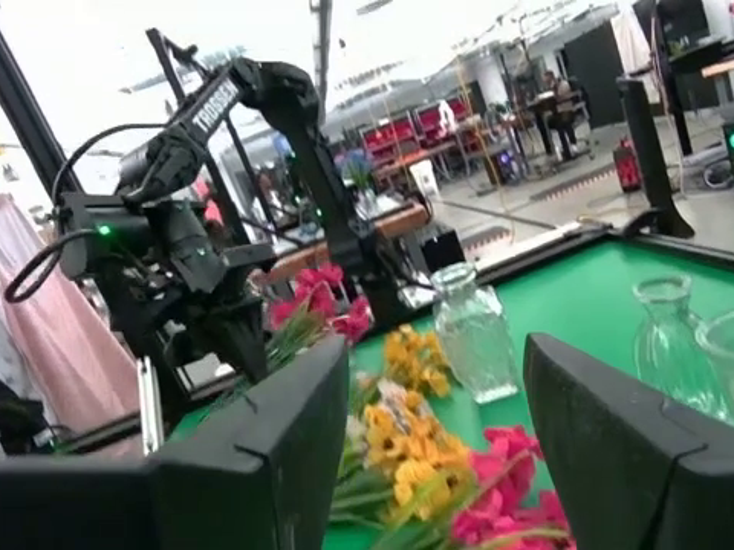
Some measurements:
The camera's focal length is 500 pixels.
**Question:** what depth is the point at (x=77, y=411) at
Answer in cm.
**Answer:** roughly 295.3 centimeters

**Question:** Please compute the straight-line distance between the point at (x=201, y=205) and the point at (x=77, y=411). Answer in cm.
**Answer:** roughly 300.4 centimeters

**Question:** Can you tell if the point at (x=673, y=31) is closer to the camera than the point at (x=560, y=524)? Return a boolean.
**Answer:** false

